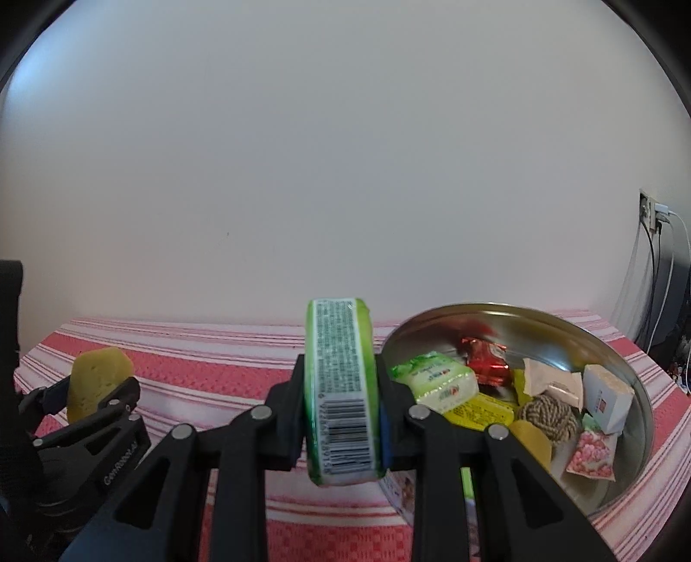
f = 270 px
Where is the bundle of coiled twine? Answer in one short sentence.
The twine is in the round metal bowl.

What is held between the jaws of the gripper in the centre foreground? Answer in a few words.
A green packet with a barcode

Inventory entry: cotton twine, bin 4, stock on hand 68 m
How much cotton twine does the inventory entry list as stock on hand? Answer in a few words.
68 m

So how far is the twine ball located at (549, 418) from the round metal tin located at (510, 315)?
Around 14.0 cm.

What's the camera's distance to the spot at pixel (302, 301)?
Around 38.0 cm.

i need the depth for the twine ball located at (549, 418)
Around 14.7 cm.

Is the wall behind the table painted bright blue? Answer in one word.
No

